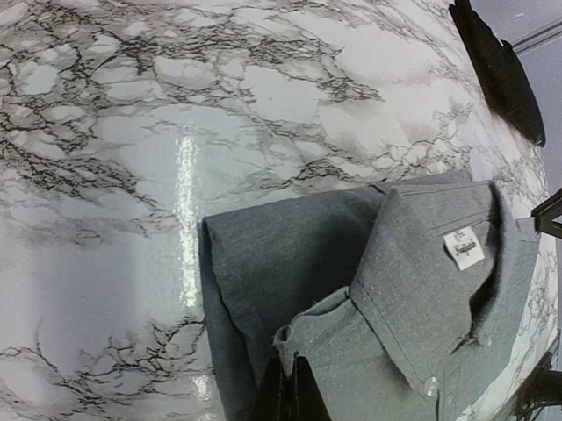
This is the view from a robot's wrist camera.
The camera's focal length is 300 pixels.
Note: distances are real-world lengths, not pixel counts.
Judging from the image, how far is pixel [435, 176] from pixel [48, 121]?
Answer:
approximately 11.7 inches
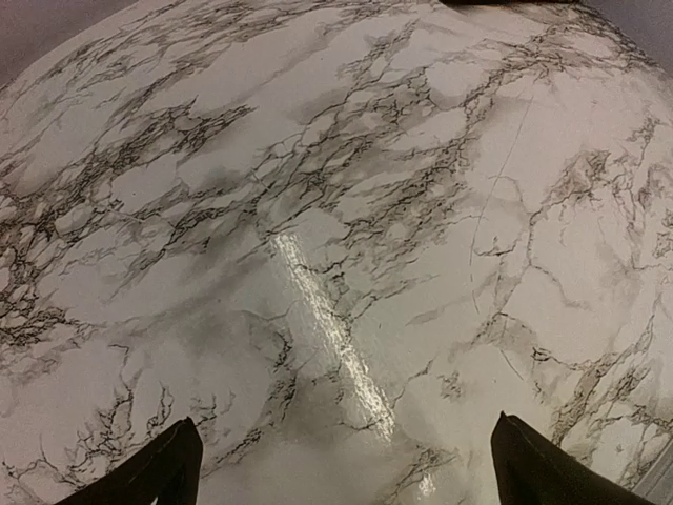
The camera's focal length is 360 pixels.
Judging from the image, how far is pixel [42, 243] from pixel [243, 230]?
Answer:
approximately 6.9 inches
